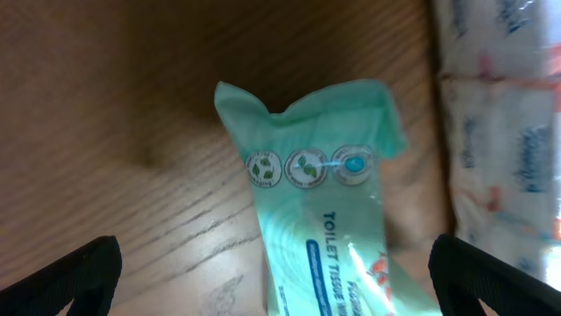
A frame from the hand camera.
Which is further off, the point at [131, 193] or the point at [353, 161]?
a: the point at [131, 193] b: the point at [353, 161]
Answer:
a
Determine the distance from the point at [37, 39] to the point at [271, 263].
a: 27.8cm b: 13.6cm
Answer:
b
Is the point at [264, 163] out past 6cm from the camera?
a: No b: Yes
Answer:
b
